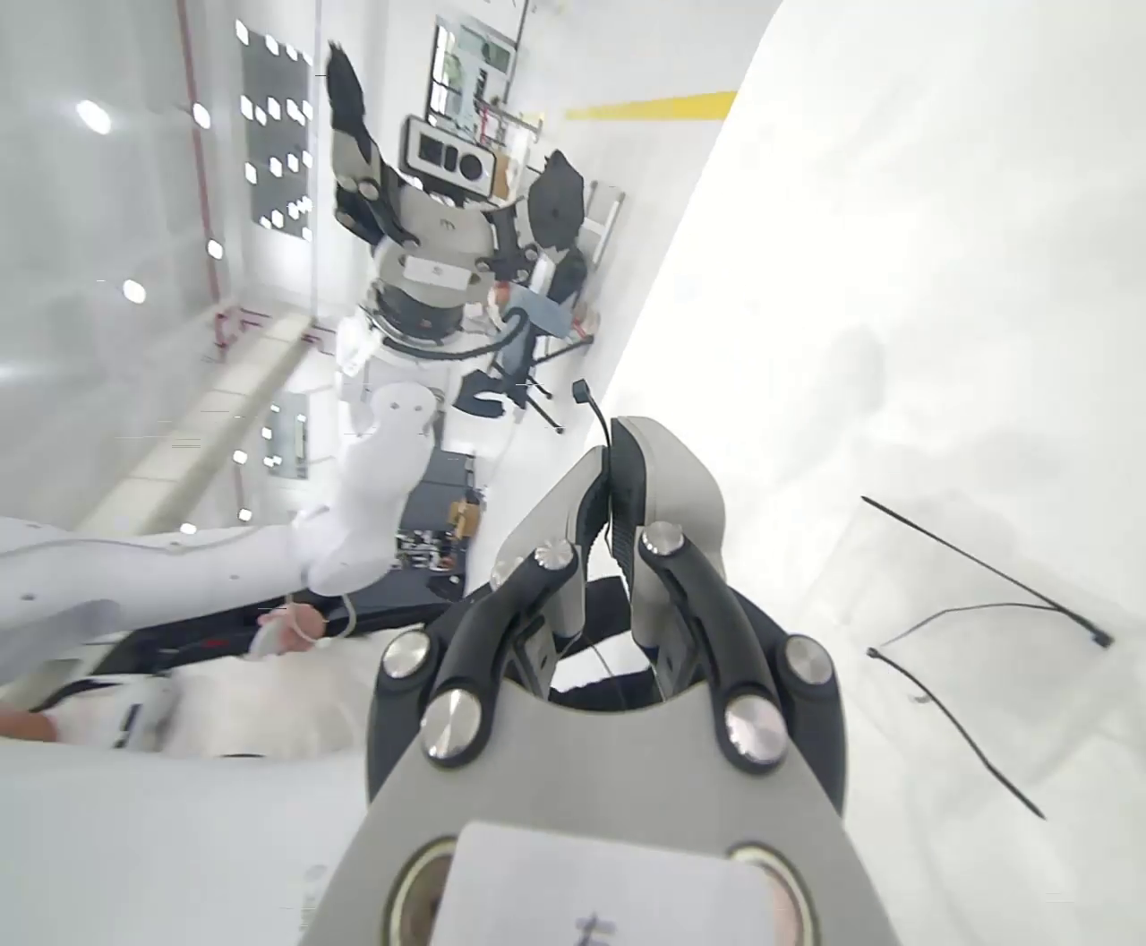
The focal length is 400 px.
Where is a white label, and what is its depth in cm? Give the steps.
Location: (515, 888)
Endpoints: (447, 884), (768, 884)
Size in the image = 768 - 447 = 321 px
True size: about 3.5 cm
Depth = focal length * true size / size in the image = 400 * 3.5 / 321 = 4.4 cm
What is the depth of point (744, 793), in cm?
5.1
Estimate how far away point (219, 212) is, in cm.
508.8
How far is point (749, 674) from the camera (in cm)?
6.2
